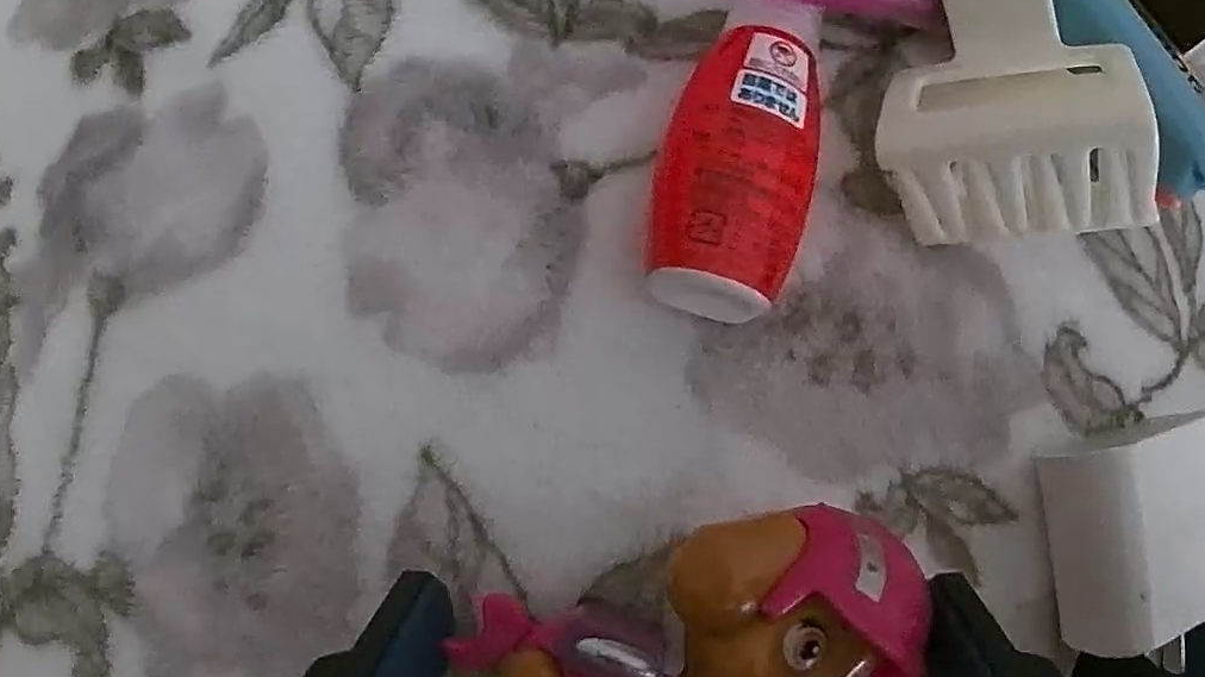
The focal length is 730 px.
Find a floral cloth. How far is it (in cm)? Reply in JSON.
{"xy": [86, 170], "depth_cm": 11.5}
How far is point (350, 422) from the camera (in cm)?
12.1
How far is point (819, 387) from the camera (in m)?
0.134
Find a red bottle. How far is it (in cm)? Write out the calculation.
Pixel: (737, 158)
Endpoints: (656, 156), (814, 187)
Span in pixels = sqrt((814 - 656)^2 + (187 - 156)^2) = 161 px
True span: about 2.8 cm
Depth = focal length * true span / span in pixels = 730 * 2.8 / 161 = 12.7 cm
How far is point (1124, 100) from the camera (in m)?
0.097
